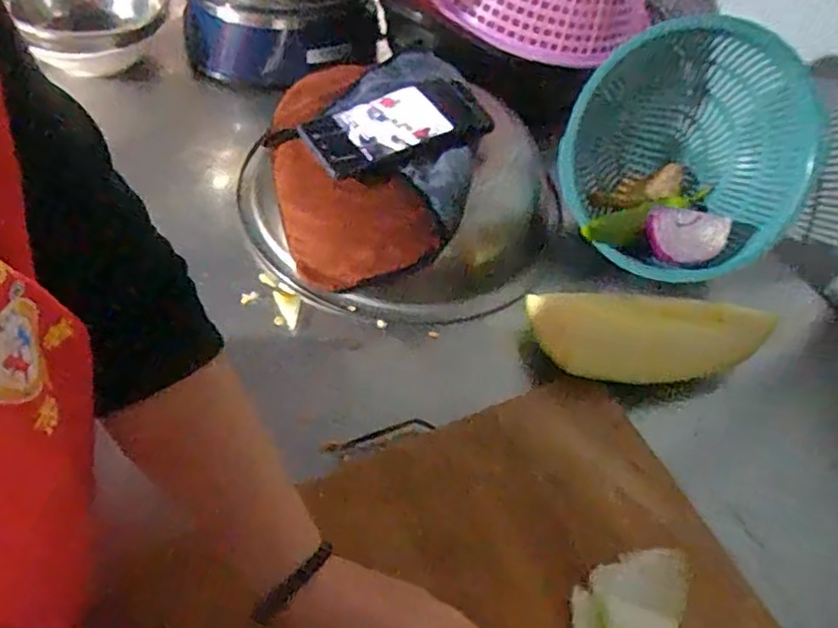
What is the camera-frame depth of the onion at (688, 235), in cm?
68.7
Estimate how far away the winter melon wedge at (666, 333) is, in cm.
61.4
